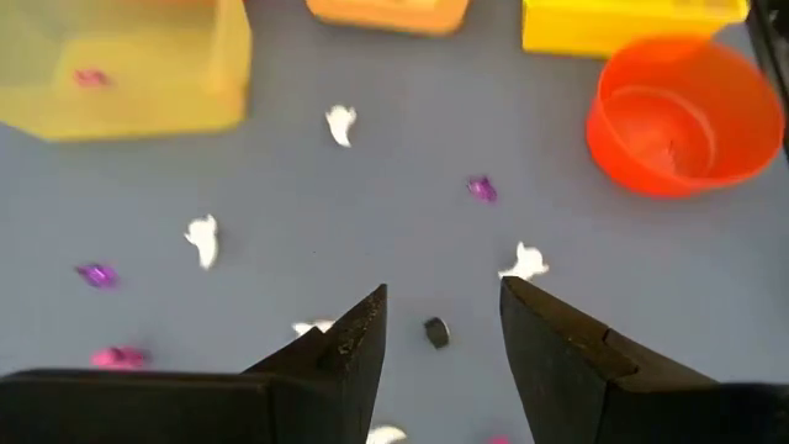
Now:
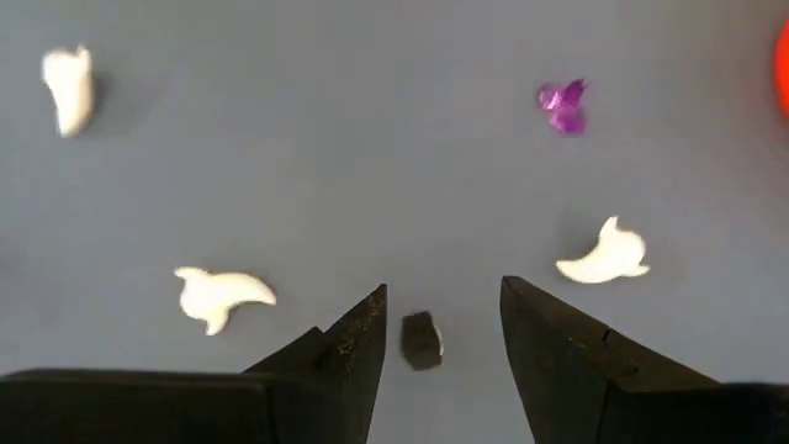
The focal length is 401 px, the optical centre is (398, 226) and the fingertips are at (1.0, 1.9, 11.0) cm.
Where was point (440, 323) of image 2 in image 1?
[446, 322]
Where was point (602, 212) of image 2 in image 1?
[516, 241]
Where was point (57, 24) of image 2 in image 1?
[192, 204]
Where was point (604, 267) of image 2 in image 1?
[524, 270]
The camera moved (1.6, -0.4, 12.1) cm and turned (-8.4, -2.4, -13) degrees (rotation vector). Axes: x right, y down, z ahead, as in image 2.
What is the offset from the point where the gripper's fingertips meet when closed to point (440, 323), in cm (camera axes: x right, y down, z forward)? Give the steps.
In image 1: (446, 322)
Lens distortion: small
With the camera's turn undone = (446, 322) rotated by (8.4, 2.4, 13) degrees = (446, 272)
Shift in y = 272 - 323 = -51 px
Pixels from centre = 272 - 226 = 46 px
Depth = (focal length * move down - pixels from centre * move ahead) / shift = (401 * (-0.4) - 46 * 12.1) / (-51) = (-160.4 - 556.6) / (-51) = -717 / (-51) = 14.1 cm
Right of the camera = (x - centre x) * depth / focal length = (440 - 398) * 14.1 / 401 = 1.5 cm
Down from the camera = (y - centre y) * depth / focal length = (323 - 226) * 14.1 / 401 = 3.4 cm
Offset = (right, down, depth) - fingertips = (1.5, 3.4, 14.1) - (1.0, 1.9, 11.0) = (0.5, 1.5, 3.1) cm
Would the fingertips close on that exact spot? no
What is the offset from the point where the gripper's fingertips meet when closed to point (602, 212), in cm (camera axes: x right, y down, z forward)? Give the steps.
In image 1: (516, 241)
Lens distortion: small
With the camera's turn undone = (516, 241) rotated by (8.4, 2.4, 13) degrees = (535, 211)
Shift in x = 535 - 602 = -67 px
Pixels from centre = 535 - 398 = 137 px
Depth = (focal length * move right - pixels from centre * move ahead) / shift = (401 * 1.6 - 137 * 12.1) / (-67) = (641.6 - 1657.7) / (-67) = -1016.1 / (-67) = 15.2 cm
Right of the camera = (x - centre x) * depth / focal length = (602 - 398) * 15.2 / 401 = 7.7 cm
Down from the camera = (y - centre y) * depth / focal length = (212 - 226) * 15.2 / 401 = -0.5 cm
Offset = (right, down, depth) - fingertips = (7.7, -0.5, 15.2) - (1.0, 1.9, 11.0) = (6.7, -2.4, 4.2) cm
Would the fingertips close on that exact spot? no
